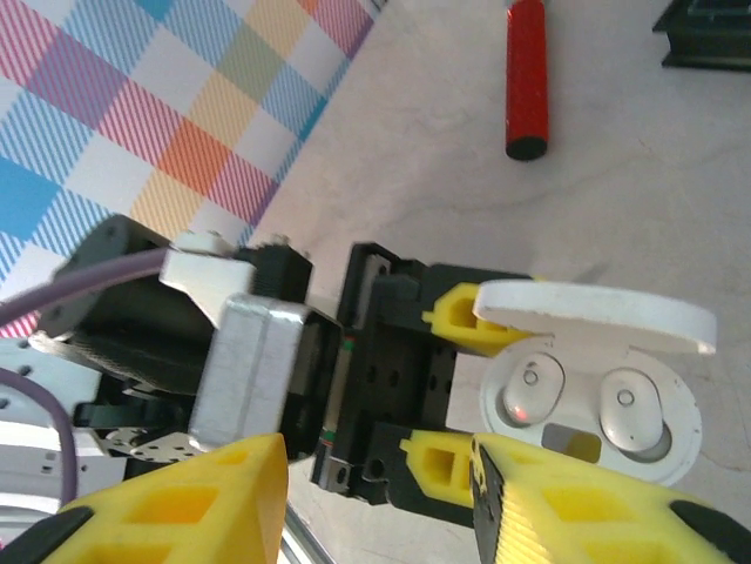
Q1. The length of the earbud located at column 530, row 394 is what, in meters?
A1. 0.023 meters

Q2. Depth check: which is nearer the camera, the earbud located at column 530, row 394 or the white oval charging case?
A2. the white oval charging case

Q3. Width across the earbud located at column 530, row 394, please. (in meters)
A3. 0.015 meters

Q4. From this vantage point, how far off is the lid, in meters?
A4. 0.104 meters

